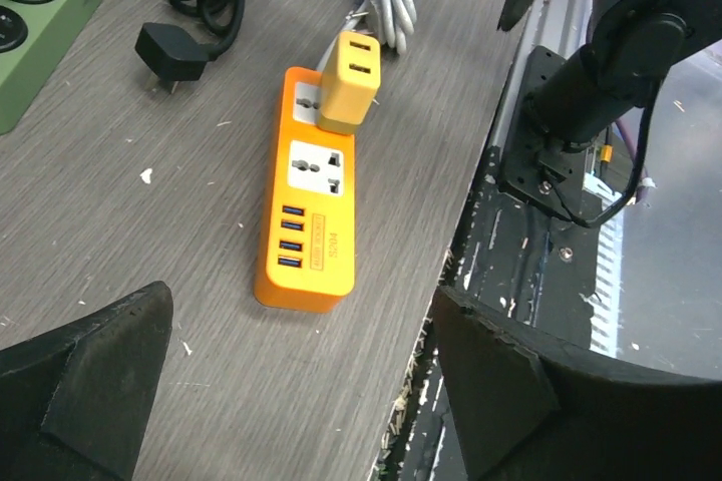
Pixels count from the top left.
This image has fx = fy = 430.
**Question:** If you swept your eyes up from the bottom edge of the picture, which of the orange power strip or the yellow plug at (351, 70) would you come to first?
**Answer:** the orange power strip

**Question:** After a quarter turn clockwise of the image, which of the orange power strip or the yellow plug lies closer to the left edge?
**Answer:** the orange power strip

